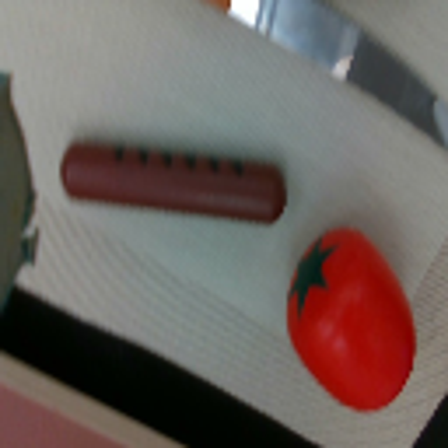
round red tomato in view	YES
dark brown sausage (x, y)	[173, 180]
